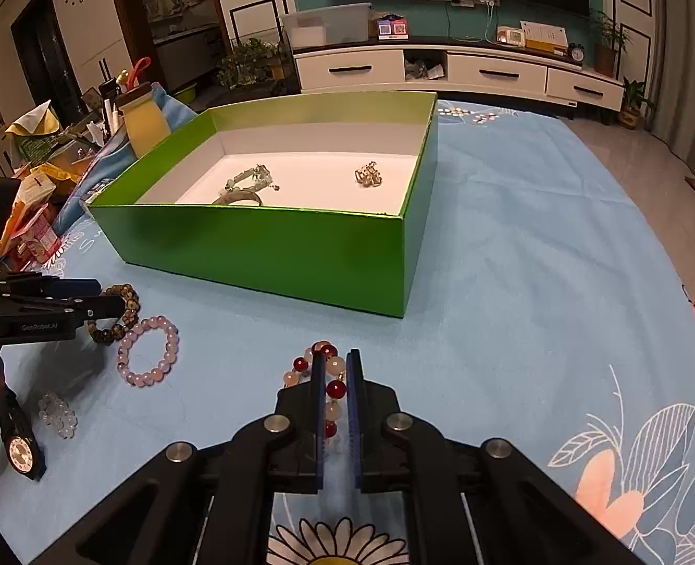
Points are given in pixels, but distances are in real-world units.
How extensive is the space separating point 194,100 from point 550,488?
354.9cm

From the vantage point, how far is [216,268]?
20.8 centimetres

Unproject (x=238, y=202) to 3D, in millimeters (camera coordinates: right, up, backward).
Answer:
(-106, 78, -294)

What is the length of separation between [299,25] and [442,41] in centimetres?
78.1

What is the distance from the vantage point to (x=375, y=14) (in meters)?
1.379

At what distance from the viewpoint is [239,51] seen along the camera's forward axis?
1.497m

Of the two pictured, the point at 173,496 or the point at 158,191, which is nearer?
the point at 173,496

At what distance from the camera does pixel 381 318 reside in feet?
0.619

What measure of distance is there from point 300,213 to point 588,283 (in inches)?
7.85

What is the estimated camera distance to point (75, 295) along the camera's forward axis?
20.7 cm

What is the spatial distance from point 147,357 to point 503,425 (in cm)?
22.2

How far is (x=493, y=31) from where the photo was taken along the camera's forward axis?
134.2cm

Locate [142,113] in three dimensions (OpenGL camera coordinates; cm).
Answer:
(-30.5, 25.2, -35.8)

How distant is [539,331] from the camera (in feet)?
0.544

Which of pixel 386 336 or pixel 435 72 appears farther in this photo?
pixel 435 72

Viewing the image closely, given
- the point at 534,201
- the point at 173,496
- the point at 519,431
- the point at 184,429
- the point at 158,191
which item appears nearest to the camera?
the point at 173,496

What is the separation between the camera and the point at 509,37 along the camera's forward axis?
1302 mm
